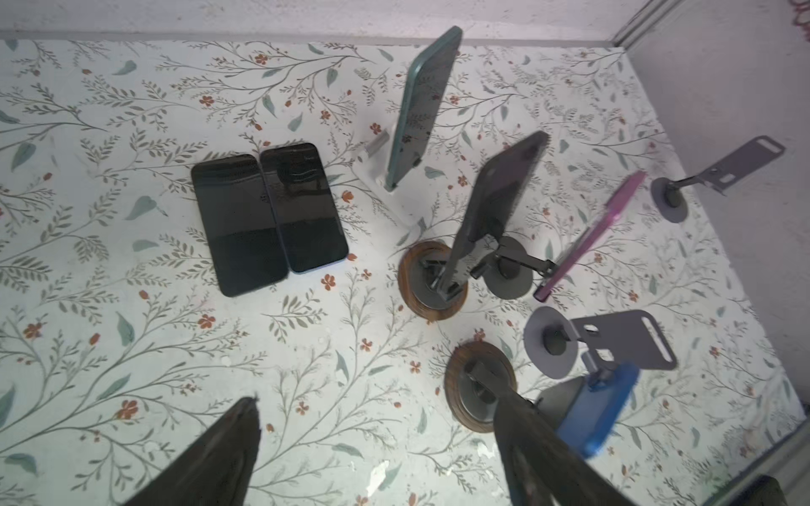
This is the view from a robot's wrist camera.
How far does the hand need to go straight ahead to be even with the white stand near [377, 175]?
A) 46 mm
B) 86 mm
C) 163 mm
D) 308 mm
D
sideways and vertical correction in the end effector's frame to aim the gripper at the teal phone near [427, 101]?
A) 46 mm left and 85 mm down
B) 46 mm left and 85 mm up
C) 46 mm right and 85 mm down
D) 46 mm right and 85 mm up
D
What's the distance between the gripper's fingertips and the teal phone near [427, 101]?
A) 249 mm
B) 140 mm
A
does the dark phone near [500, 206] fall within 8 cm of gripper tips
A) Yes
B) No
B
